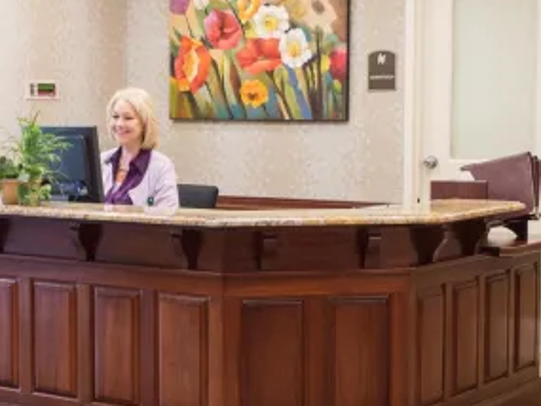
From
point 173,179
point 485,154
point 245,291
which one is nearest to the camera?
point 245,291

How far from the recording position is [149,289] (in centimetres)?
505

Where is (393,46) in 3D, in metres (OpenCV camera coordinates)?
(0.72, -0.92, 7.72)

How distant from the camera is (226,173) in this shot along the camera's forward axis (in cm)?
837

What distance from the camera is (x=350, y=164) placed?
790 cm

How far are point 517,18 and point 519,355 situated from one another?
2.33 metres

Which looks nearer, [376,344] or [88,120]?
[376,344]

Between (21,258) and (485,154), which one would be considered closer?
(21,258)

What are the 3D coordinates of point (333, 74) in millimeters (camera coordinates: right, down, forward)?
(374, -773, 7887)

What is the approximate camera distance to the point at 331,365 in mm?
4994

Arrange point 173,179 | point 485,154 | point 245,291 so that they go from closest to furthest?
point 245,291
point 173,179
point 485,154

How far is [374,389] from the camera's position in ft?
16.6

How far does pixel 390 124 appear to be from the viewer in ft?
25.4

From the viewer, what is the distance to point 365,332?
5.02 meters

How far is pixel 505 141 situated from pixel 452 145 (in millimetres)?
313

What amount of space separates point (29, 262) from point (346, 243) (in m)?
1.37

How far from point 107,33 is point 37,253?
131 inches

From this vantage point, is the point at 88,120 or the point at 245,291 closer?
the point at 245,291

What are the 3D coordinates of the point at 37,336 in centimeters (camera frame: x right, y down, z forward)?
(-98, 56, 539)

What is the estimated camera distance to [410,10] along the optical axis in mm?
7636

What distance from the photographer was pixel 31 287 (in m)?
5.38

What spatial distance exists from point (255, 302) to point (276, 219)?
346 mm

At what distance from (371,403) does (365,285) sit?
465 mm
